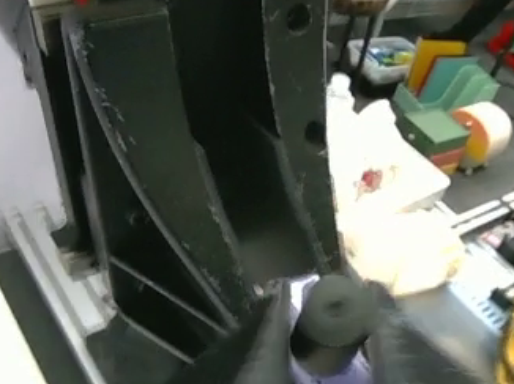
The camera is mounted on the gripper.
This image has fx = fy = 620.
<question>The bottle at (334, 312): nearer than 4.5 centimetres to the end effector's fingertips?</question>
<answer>Yes</answer>
